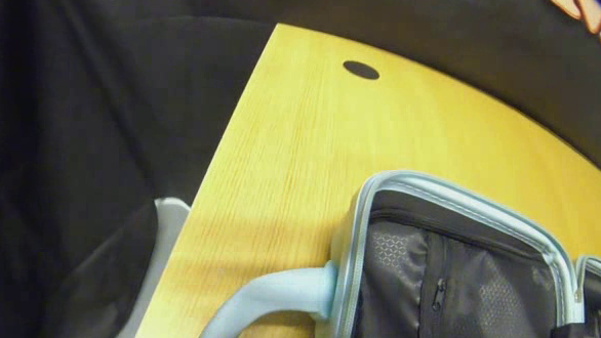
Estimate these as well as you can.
> Locate a wooden table with one point.
304,156
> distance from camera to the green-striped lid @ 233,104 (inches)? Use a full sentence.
This image doesn't seem to have a green-striped lid in it.
